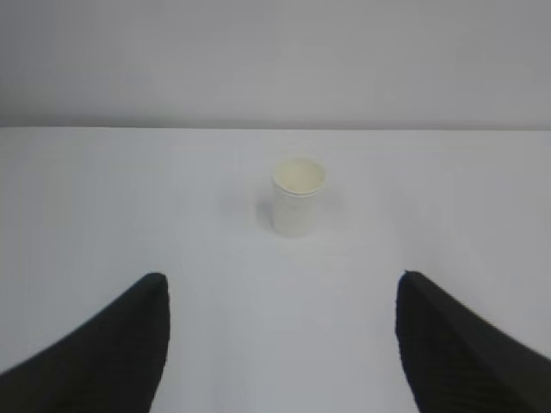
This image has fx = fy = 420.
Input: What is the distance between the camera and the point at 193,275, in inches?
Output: 19.6 inches
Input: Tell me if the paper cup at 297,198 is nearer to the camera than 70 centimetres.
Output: yes
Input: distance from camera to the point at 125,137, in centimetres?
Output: 70.3 centimetres
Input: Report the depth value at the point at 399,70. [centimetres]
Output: 71.1 centimetres
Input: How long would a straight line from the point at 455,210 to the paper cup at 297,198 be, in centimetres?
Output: 26.8 centimetres
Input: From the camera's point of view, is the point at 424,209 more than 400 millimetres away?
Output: yes
